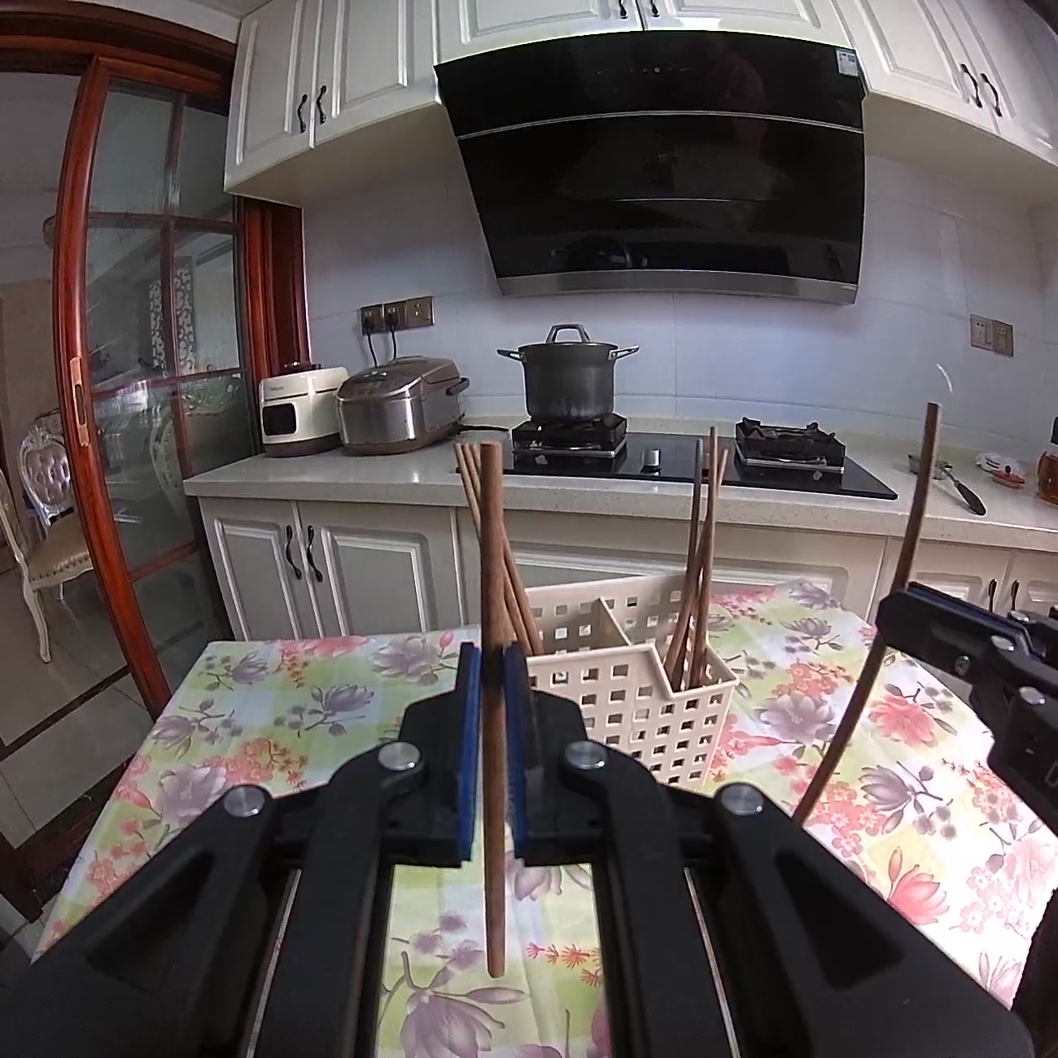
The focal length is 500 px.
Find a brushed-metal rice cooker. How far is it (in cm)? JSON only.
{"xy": [402, 405], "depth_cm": 109.4}
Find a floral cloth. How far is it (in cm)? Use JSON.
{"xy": [289, 744], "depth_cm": 38.8}
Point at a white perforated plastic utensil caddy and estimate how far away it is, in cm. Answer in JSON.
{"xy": [605, 633], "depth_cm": 32.0}
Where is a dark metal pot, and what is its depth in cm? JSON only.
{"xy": [569, 376], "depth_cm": 93.1}
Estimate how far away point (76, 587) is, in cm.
233.6
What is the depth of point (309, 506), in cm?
100.0
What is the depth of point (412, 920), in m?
0.233
